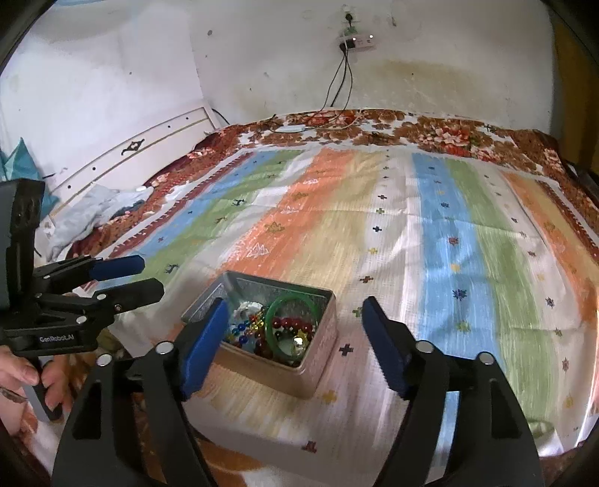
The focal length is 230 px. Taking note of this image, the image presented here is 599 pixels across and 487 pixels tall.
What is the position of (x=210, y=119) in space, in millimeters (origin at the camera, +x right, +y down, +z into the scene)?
(-554, -794, 1222)

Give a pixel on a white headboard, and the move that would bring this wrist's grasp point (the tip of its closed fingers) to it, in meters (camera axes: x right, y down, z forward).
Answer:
[130,157], offset (-0.799, -0.451, 0.686)

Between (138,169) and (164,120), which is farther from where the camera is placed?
(164,120)

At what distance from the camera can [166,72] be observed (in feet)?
2.848

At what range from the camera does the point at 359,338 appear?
23.4 centimetres

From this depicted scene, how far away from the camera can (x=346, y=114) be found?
3.196 ft

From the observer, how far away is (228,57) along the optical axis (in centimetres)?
95.8

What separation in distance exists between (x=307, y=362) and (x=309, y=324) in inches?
3.45

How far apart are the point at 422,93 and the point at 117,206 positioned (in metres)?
1.373

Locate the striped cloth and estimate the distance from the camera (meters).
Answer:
(430, 244), 0.336 meters

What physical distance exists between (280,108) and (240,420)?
1.319 m

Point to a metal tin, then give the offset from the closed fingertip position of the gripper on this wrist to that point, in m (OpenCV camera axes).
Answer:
(322, 337), offset (0.020, 0.046, 0.064)

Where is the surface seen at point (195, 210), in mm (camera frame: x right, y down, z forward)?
(-271, -92, 561)

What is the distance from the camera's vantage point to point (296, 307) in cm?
25.2

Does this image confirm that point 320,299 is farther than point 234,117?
No

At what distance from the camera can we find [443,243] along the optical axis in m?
0.332

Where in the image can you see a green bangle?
[295,301]

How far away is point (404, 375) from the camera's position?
0.065m

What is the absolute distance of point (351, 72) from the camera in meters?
0.851

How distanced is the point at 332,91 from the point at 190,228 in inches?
37.79

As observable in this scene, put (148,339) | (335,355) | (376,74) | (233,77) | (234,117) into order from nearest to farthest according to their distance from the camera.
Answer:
(335,355) → (148,339) → (376,74) → (233,77) → (234,117)
